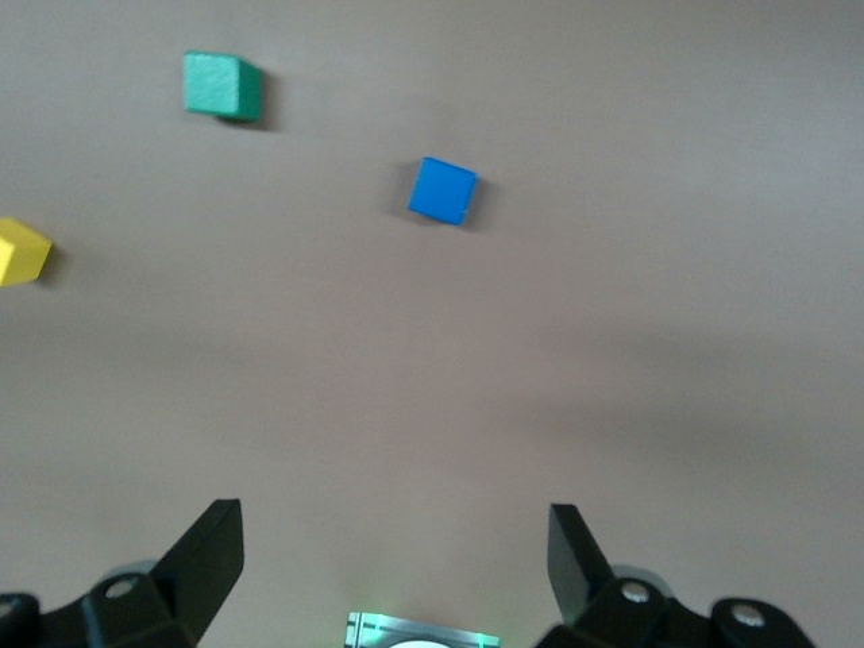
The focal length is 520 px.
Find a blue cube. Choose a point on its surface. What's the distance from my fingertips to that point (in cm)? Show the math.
Where the fingertips would meet: pixel (401, 516), depth ≈ 16.4 cm
Blue cube: pixel (446, 185), depth ≈ 47.0 cm
Forward = object depth - fingertip depth = 47.0 - 16.4 = 30.6 cm
Right of the fingertips ≈ 2.0 cm
Down from the fingertips ≈ -18.6 cm
Straight-line distance = √(forward² + right² + down²) = √(30.6² + 2.0² + (-18.6)²) = 35.9 cm
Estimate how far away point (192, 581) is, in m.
0.118
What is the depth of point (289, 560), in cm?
64.1
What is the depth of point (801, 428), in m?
0.553
